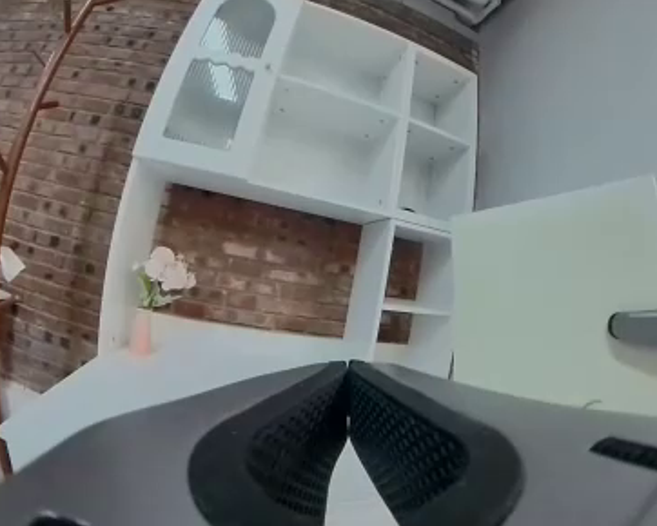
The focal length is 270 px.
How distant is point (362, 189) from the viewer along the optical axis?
3.193 feet

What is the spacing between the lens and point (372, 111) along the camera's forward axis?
74.5 cm

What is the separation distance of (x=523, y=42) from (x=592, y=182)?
2.726 feet

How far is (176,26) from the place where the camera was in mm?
812

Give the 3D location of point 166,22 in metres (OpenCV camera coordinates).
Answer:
(-0.706, -0.978, 0.797)

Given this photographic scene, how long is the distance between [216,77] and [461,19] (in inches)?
61.41

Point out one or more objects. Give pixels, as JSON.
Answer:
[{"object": "slab", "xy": [565, 292]}]

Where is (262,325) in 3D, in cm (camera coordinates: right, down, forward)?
(-23.8, 22.8, 98.3)

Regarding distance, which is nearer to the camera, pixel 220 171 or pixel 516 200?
pixel 220 171

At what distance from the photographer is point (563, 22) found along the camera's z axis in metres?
0.66

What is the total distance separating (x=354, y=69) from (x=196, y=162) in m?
0.75

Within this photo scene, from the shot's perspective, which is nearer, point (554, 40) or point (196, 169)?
point (196, 169)

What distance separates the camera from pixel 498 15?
1.01 metres

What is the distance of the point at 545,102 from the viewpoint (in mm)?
828

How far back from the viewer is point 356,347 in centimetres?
85.1

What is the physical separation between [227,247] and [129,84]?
2.497ft

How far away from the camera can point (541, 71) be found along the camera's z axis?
2.693 ft

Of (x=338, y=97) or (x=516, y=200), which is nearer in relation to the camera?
(x=338, y=97)
